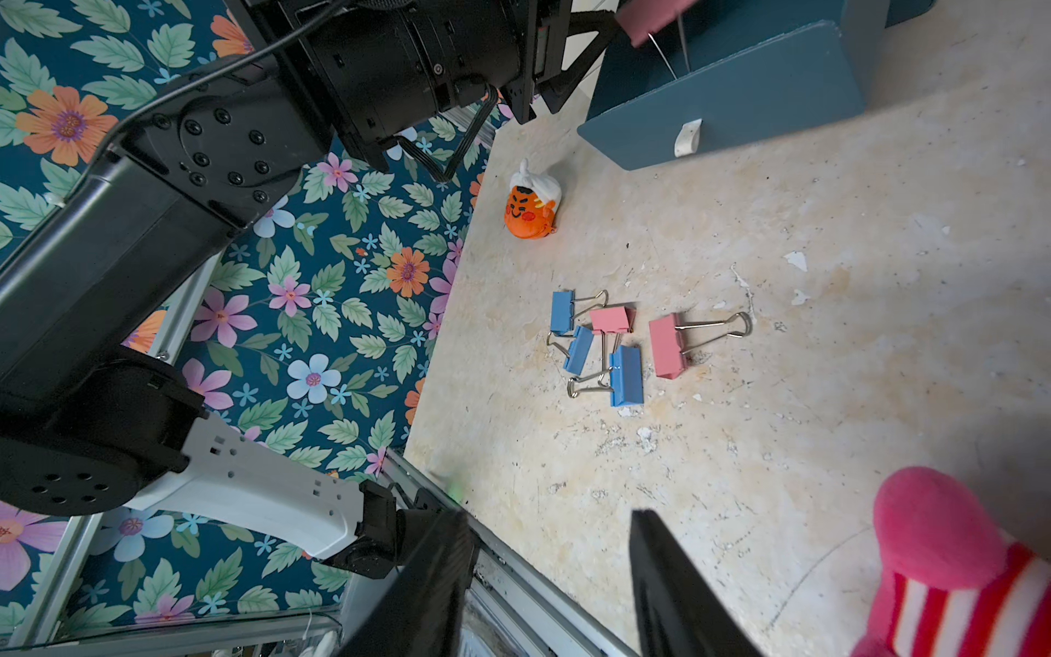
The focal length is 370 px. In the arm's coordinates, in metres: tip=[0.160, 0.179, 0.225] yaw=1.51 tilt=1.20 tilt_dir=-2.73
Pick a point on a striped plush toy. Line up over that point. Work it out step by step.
Striped plush toy: pixel (956, 568)
Spot straight below the gripper: (820, 539)
Gap right in the image ≈ 0.060 m
Gap up in the image ≈ -0.009 m
Image right, in the arm's axes = (cos(yaw), sin(yaw)) = (cos(1.51), sin(1.51)) = (0.061, 0.998)
Image up, in the arm's axes = (-sin(yaw), cos(yaw)) = (-0.998, 0.061)
Move = gap right × image right + gap up × image up = 0.060 × (0.061, 0.998) + (-0.009) × (-0.998, 0.061) = (0.013, 0.059) m
New position = tip + move = (0.160, 0.179) + (0.013, 0.059) = (0.173, 0.238) m
Length of the move = √(0.013² + 0.059²) = 0.060 m
Lined up already (within 0.02 m)? 0.060 ≥ 0.02, so no
